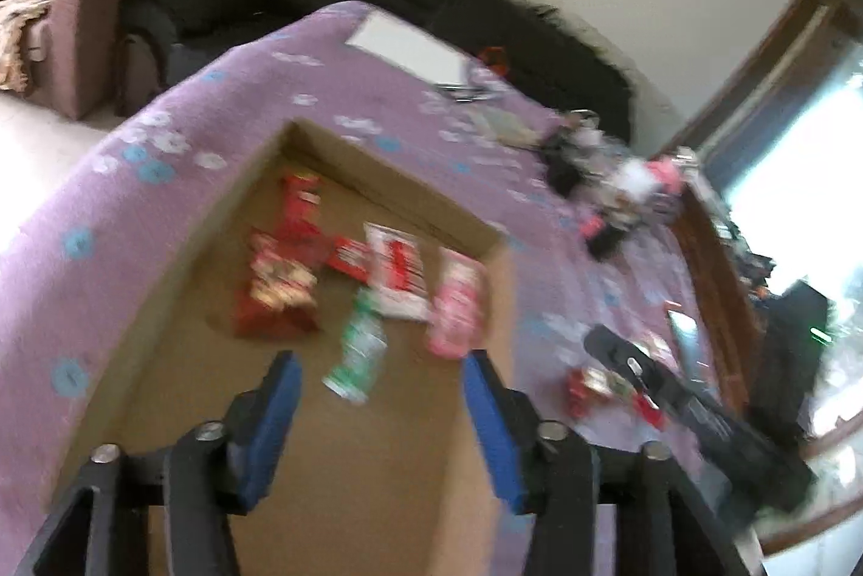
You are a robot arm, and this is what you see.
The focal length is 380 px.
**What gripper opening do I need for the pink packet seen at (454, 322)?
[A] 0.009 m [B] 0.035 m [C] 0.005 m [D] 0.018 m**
[B] 0.035 m

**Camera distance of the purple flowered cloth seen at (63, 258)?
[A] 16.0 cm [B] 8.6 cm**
[A] 16.0 cm

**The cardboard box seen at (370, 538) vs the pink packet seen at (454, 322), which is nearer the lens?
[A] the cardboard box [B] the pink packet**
[A] the cardboard box

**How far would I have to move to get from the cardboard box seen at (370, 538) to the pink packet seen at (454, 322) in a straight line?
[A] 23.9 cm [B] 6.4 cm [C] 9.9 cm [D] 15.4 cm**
[D] 15.4 cm

